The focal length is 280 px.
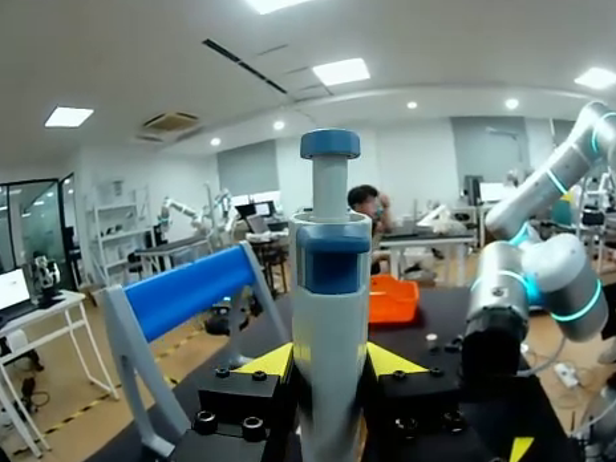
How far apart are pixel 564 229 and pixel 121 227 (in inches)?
237.52

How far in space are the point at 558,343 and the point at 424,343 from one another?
5.786 feet

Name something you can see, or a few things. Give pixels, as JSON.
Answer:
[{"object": "pipette", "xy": [329, 333]}]

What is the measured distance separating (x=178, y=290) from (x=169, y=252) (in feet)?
9.821

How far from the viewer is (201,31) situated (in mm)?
1791

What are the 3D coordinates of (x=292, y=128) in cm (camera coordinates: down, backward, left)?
(-199.2, -521.5, 31.3)

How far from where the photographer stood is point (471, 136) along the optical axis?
185.29 inches

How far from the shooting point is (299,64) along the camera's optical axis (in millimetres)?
2766

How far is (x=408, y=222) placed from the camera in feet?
8.621

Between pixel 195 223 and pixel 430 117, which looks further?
pixel 430 117

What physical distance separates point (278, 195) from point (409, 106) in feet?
10.728

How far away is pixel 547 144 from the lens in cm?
414.5

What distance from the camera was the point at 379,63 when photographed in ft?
9.216

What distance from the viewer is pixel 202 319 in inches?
109.72

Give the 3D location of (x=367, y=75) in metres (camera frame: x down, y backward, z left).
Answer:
(-1.935, -3.049, -0.696)

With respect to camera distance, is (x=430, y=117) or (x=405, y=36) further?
(x=430, y=117)

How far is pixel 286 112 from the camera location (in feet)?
13.672

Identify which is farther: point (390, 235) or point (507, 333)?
point (390, 235)
